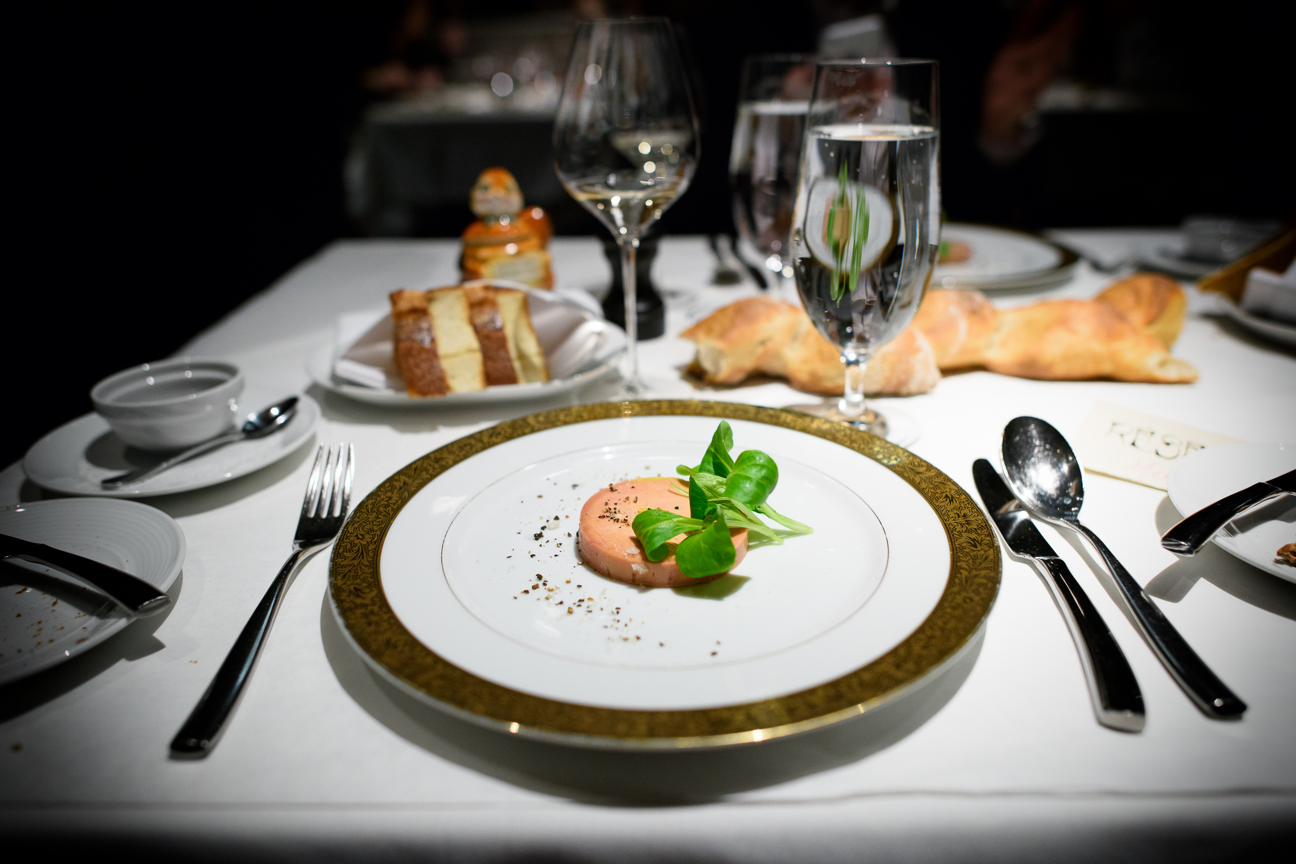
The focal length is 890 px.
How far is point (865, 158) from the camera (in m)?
0.466
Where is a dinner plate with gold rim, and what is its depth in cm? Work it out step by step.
Pixel: (687, 649)
Endpoints: (329, 582), (998, 582)
Span in the image = 998 - 329 = 669 px
True span ≈ 26.9 cm
Depth = focal length × true span / span in the image = 890 × 26.9 / 669 = 35.8 cm
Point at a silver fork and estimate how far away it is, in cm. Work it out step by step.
Pixel: (259, 623)
Endpoints: (187, 756), (353, 445)
Span in the image = √((353 - 187)² + (756 - 445)²) = 353 px
True span ≈ 14.7 cm
Depth = focal length × true span / span in the image = 890 × 14.7 / 353 = 37.1 cm
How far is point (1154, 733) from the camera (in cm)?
31.1
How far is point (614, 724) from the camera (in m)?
0.284
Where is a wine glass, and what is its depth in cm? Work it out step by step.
Pixel: (867, 213)
Endpoints: (849, 422), (880, 62)
Span in the image = √((880 - 849)² + (422 - 62)²) = 361 px
True span ≈ 19.7 cm
Depth = focal length × true span / span in the image = 890 × 19.7 / 361 = 48.6 cm
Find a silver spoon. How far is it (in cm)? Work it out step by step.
Pixel: (1060, 505)
Endpoints: (1009, 422), (1226, 718)
Span in the image = √((1226 - 1009)² + (718 - 422)²) = 367 px
True span ≈ 18.2 cm
Depth = focal length × true span / span in the image = 890 × 18.2 / 367 = 44.1 cm
